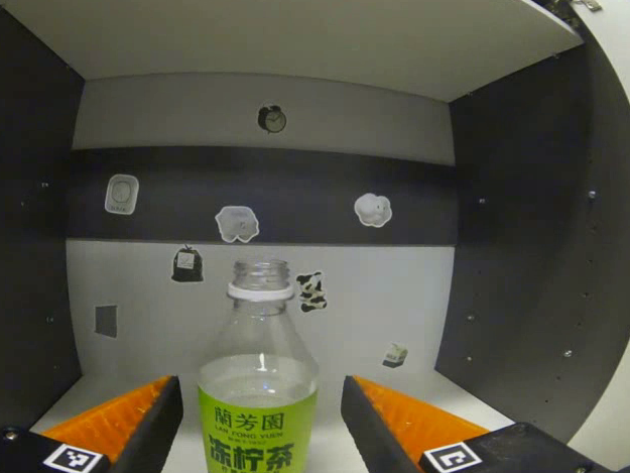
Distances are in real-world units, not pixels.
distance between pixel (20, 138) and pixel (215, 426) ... 29.4 centimetres
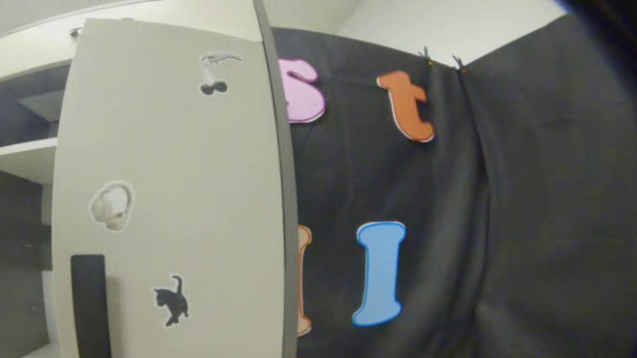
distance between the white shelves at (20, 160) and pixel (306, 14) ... 241.2 centimetres
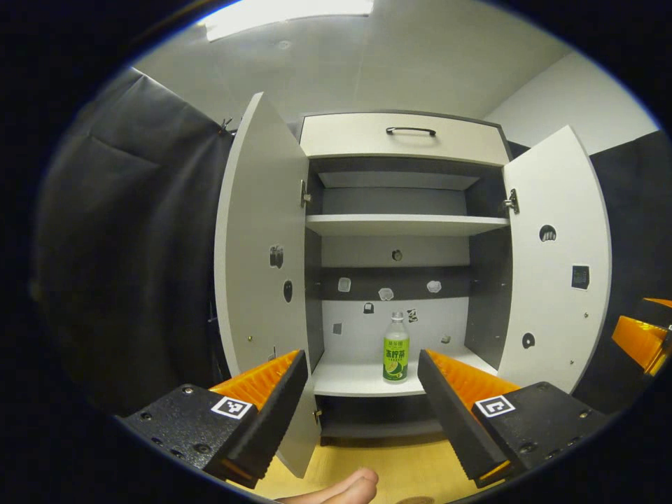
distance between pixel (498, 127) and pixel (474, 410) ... 68.4 centimetres
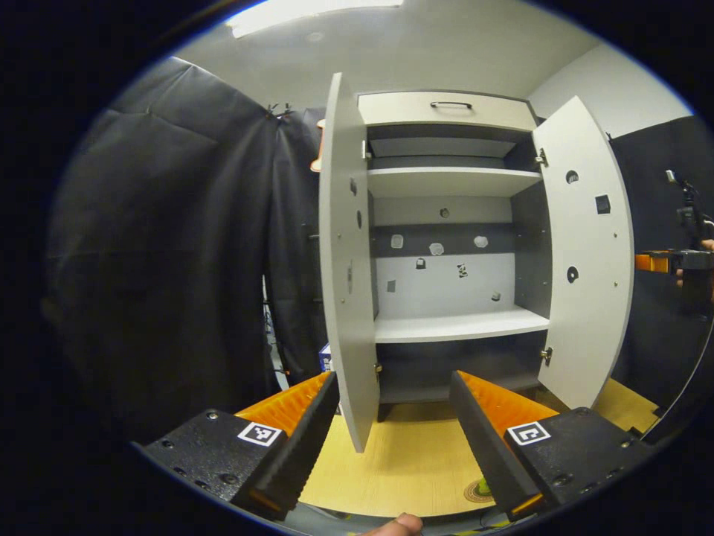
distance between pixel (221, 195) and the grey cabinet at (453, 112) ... 72.5 centimetres
